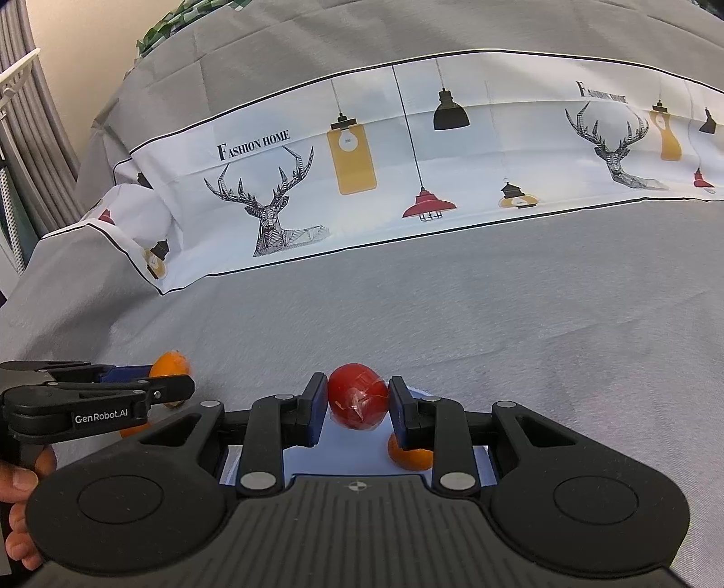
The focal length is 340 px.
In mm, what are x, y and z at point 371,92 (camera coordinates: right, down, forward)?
(20, -323, 446)

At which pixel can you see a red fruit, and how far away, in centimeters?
(358,402), 13.4 centimeters

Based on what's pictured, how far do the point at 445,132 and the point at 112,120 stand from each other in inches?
24.90

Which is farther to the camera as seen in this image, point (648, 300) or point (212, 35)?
point (212, 35)

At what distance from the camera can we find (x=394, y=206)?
0.49 metres

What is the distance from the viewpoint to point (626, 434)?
18.2cm

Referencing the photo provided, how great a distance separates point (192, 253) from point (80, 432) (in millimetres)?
483

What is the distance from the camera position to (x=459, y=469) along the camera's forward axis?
61 millimetres

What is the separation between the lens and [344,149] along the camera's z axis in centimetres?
49.4

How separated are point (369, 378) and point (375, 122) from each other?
45.2 cm

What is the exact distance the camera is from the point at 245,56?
42.7 centimetres

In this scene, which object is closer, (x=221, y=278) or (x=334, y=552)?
(x=334, y=552)

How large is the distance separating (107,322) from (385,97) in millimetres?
531

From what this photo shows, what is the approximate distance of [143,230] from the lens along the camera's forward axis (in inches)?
18.60

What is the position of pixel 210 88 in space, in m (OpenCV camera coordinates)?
(-0.254, -0.369, 0.454)

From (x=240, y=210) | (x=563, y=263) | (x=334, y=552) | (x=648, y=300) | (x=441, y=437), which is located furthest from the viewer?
(x=240, y=210)

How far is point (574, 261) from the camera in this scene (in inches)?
13.01

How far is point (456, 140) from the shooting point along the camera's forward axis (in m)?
0.47
